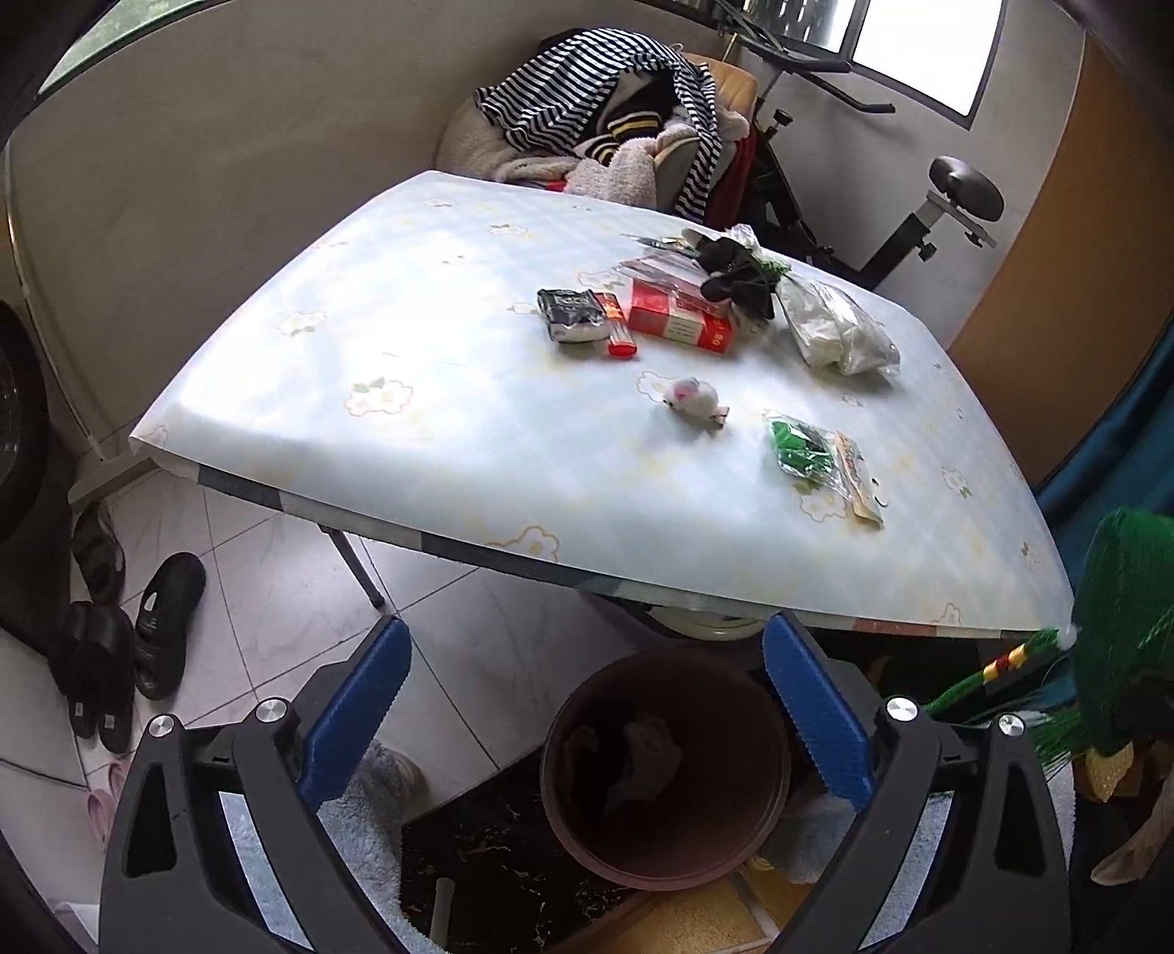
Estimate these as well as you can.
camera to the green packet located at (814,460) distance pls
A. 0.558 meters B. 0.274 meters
B
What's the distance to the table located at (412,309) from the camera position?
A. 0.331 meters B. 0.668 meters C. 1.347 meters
A
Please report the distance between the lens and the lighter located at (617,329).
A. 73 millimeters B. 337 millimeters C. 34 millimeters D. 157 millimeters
B
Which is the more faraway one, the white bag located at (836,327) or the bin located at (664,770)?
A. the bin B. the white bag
A
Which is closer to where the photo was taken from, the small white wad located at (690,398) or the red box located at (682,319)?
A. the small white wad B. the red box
A
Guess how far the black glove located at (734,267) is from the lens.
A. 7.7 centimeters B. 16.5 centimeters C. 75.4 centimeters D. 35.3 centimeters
D
